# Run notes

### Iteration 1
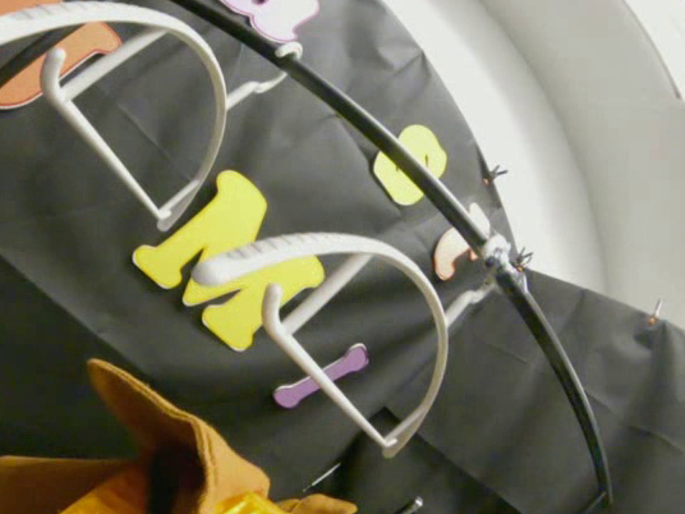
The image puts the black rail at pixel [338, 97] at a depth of 28.2 centimetres.
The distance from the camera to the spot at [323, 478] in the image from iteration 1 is 104.4 centimetres.
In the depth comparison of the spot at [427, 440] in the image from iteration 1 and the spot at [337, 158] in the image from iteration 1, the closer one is the spot at [337, 158] in the image from iteration 1.

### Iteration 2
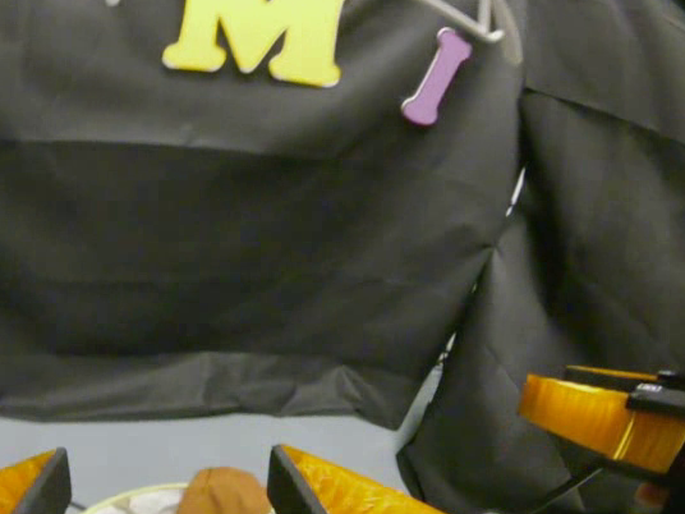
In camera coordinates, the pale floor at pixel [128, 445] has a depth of 80.0 centimetres.
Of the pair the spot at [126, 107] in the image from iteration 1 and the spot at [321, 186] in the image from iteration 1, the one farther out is the spot at [321, 186] in the image from iteration 1.
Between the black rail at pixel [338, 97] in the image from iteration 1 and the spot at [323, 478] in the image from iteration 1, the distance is 114.9 centimetres.
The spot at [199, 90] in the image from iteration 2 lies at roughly 57.6 centimetres from the camera.
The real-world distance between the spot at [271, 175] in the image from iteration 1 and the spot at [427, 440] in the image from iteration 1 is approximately 87.1 centimetres.
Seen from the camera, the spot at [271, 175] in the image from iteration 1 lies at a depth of 74.2 centimetres.
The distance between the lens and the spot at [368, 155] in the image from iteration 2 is 78.6 centimetres.
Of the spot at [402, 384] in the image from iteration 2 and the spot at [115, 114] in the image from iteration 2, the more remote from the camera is the spot at [402, 384] in the image from iteration 2.
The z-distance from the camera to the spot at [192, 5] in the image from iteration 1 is 25.9 centimetres.
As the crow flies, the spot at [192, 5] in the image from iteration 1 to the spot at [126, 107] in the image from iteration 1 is 37.8 centimetres.
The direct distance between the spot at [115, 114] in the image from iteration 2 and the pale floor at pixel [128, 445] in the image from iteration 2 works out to 86.9 centimetres.
